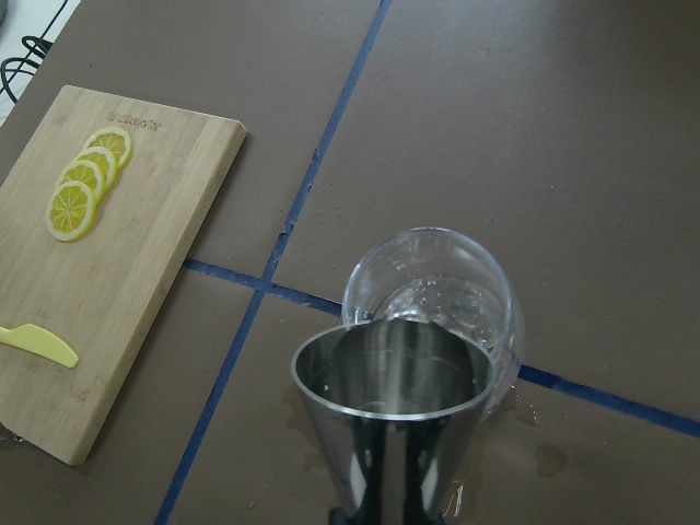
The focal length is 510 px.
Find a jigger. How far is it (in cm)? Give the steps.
Position in the image: (399, 436)
Edges: (312, 421), (478, 421)
Size in the image = 478 − 312 = 166 px
True size ≈ 5.7 cm
Depth = focal length × true size ÷ size in the image = 510 × 5.7 ÷ 166 = 17.5 cm
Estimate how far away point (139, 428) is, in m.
0.418
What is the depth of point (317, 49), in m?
0.510
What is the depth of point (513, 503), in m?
0.333
